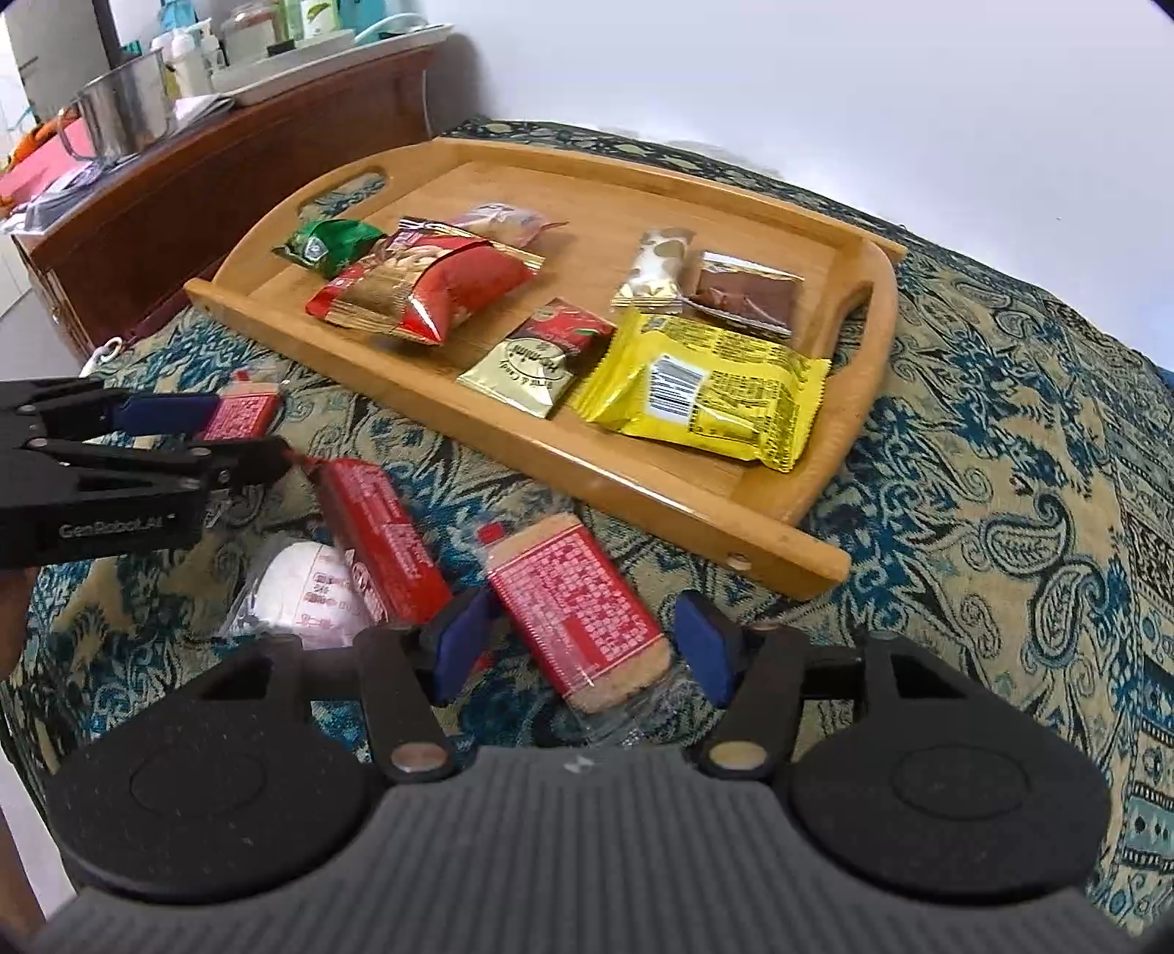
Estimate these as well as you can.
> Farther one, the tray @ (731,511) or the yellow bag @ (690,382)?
The yellow bag
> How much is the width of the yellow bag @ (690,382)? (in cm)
8.1 cm
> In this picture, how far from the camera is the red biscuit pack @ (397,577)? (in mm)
155 mm
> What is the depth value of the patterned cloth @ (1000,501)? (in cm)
19.1 cm
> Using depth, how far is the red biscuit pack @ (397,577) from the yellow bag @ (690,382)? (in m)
0.116 m
